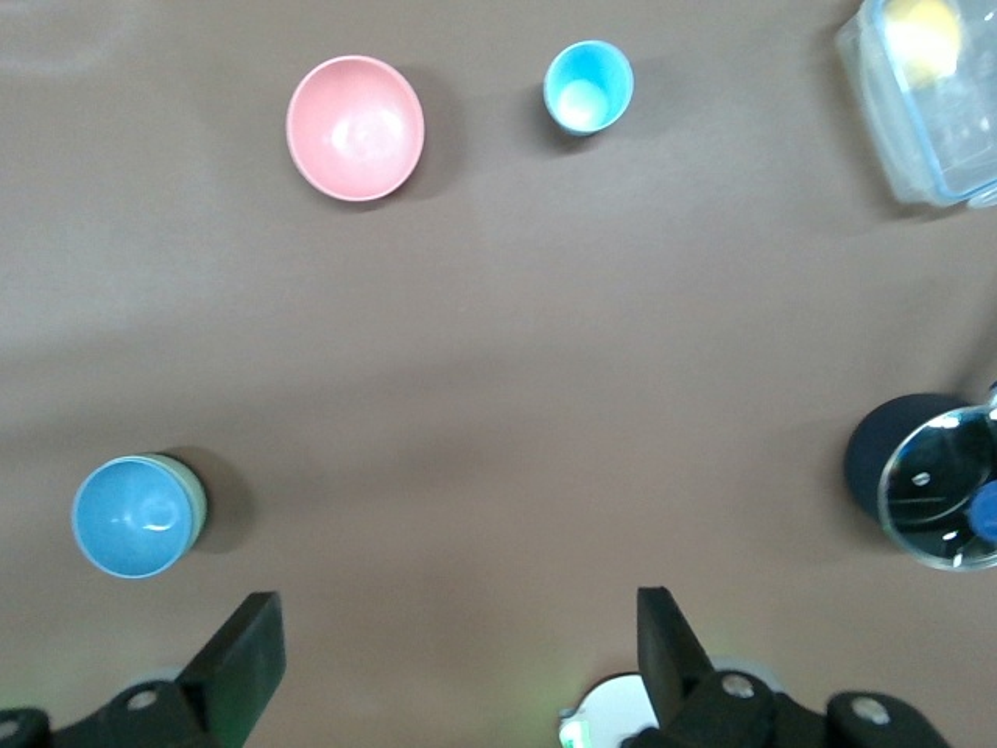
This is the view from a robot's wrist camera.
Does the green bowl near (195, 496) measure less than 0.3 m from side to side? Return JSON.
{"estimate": true}
